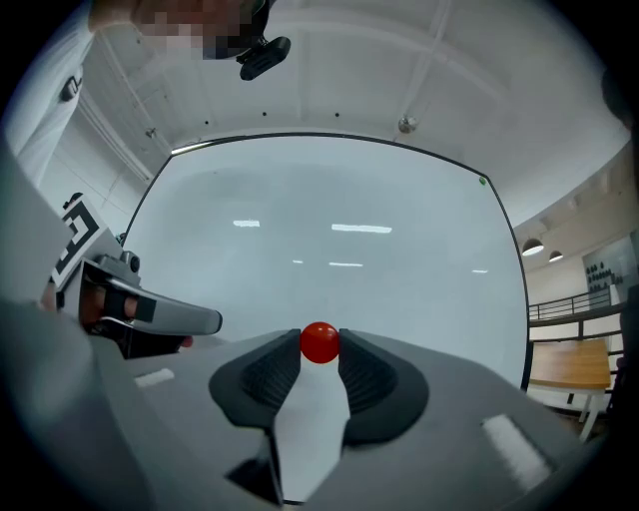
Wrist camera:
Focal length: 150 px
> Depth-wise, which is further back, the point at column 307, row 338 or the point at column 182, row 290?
The point at column 182, row 290.
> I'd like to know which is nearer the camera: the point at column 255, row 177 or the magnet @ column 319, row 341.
The magnet @ column 319, row 341.
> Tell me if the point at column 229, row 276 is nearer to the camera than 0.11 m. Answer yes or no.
No.
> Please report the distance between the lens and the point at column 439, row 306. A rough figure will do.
0.21 m.
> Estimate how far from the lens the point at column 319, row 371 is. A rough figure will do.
0.18 m.
